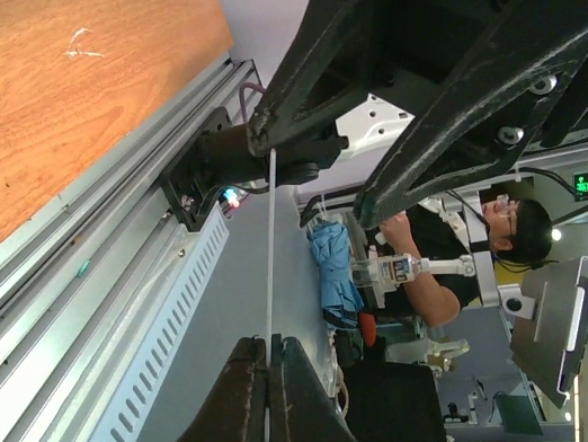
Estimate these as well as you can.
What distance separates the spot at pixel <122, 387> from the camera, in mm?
Maybe 299 mm.
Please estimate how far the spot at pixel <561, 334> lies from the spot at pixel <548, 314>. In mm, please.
That's roughly 83 mm.
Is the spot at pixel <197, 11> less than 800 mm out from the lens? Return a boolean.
True
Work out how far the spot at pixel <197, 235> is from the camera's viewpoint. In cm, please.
43.5 cm, roughly.
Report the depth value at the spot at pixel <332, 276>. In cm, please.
The spot at pixel <332, 276> sits about 85.7 cm away.
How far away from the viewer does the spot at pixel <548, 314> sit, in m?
That's 0.680 m.
